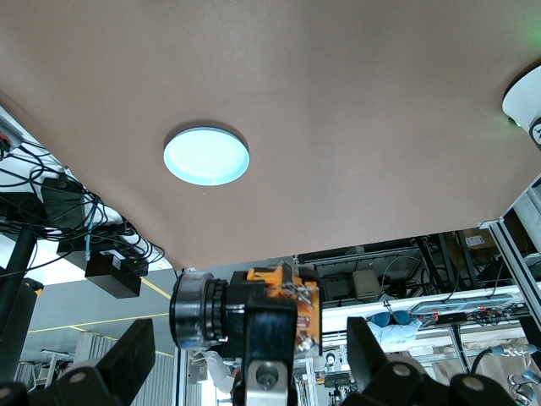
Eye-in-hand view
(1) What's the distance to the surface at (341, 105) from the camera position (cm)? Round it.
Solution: Approximately 65 cm
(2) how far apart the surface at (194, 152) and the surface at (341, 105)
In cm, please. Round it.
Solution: Approximately 33 cm
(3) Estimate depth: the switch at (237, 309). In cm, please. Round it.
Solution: Approximately 31 cm
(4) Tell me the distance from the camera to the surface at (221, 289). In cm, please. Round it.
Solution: Approximately 32 cm
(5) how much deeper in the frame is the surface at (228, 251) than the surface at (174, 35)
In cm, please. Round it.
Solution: Approximately 69 cm
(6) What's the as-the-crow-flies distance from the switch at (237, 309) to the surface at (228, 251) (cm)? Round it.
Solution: Approximately 90 cm
